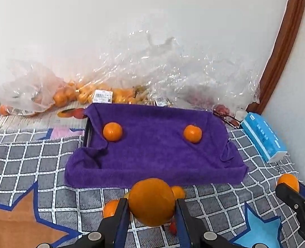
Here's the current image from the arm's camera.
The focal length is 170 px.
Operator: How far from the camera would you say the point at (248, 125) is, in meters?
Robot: It's 0.474 m away.
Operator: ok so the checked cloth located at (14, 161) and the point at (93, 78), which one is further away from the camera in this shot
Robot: I think the point at (93, 78).
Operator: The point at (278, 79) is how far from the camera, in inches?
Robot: 23.0 in or so.
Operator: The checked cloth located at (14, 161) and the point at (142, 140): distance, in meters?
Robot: ~0.282 m
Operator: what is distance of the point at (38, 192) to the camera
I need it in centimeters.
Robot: Around 22.4 cm.
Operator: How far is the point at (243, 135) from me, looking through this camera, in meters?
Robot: Depth: 0.467 m.
